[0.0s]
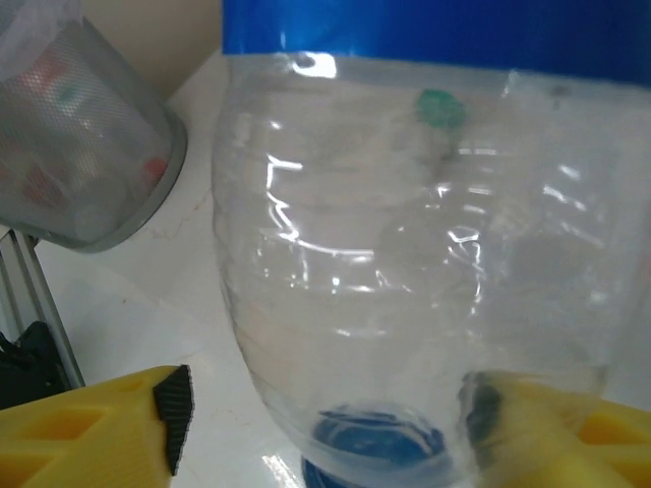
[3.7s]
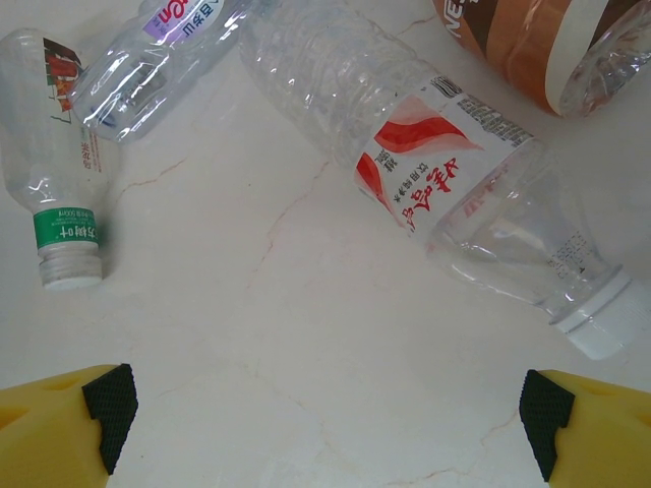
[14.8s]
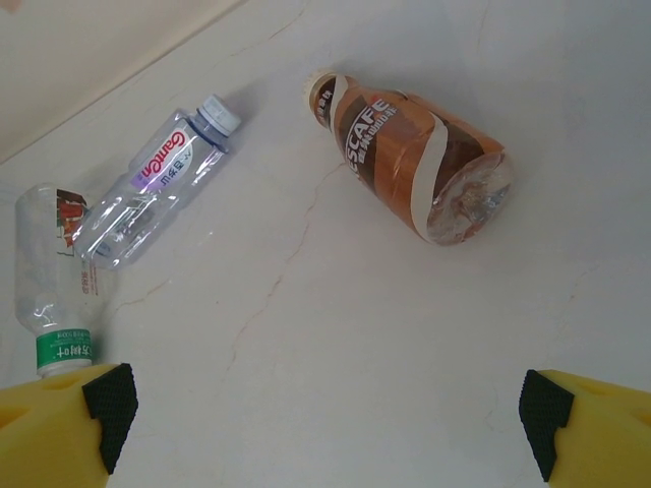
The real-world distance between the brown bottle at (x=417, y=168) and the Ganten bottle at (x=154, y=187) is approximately 22.7 cm.
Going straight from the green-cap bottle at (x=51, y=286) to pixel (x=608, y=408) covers 40.3 cm.
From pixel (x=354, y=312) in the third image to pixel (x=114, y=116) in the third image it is 41.2 cm.
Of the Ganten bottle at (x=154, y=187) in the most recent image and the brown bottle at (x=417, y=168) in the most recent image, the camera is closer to the brown bottle.
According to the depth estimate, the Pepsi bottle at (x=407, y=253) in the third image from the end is 28.6 cm from the camera.
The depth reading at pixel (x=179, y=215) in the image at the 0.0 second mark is 42.5 cm.
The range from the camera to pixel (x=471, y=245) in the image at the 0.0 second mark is 27.1 cm.
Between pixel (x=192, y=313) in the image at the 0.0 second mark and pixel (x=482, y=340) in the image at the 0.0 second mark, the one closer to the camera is pixel (x=482, y=340) in the image at the 0.0 second mark.
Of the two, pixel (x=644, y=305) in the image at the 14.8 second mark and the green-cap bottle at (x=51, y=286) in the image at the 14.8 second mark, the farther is the green-cap bottle at (x=51, y=286) in the image at the 14.8 second mark.
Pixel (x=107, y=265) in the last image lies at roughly 35.9 cm from the camera.
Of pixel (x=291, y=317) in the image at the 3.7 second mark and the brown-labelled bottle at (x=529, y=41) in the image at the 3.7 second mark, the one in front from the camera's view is the brown-labelled bottle at (x=529, y=41) in the image at the 3.7 second mark.
